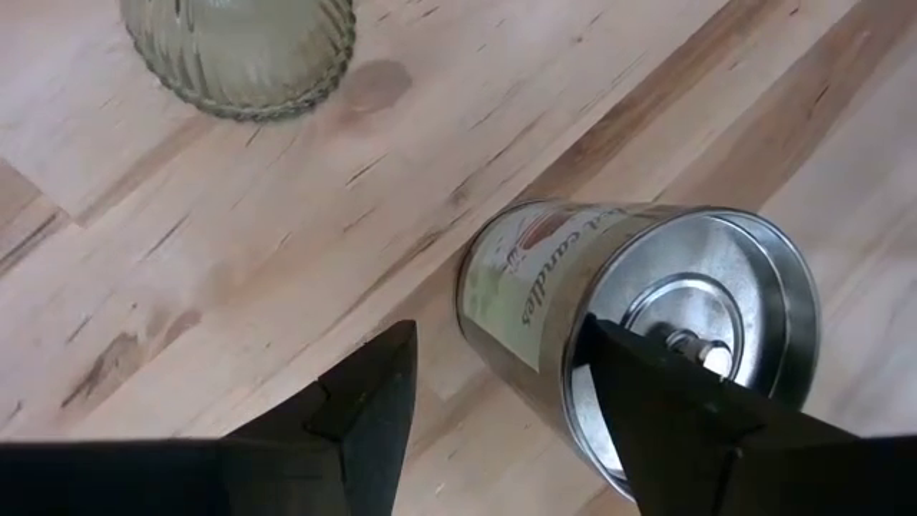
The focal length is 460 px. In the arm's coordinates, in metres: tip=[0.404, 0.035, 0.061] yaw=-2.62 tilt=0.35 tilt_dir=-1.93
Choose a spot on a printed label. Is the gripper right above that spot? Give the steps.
Printed label: at (536, 241)
Spot straight below the gripper: (443, 284)
Gap right in the image ≈ 0.016 m
Gap up in the image ≈ 0.021 m
Image right, in the arm's axes = (cos(yaw), sin(yaw)) = (cos(-2.62), sin(-2.62)) = (-0.867, -0.498)
Image up, in the arm's axes = (-sin(yaw), cos(yaw)) = (0.498, -0.867)
Move = gap right × image right + gap up × image up = 0.016 × (-0.867, -0.498) + 0.021 × (0.498, -0.867) = (-0.003, -0.026) m
Goal = tip + move = (0.404, 0.035) + (-0.003, -0.026) = (0.401, 0.009) m
Length of the move = √((-0.003)² + (-0.026)²) = 0.026 m
Lined up (within 0.02 m)? 0.026 ≥ 0.02, so no
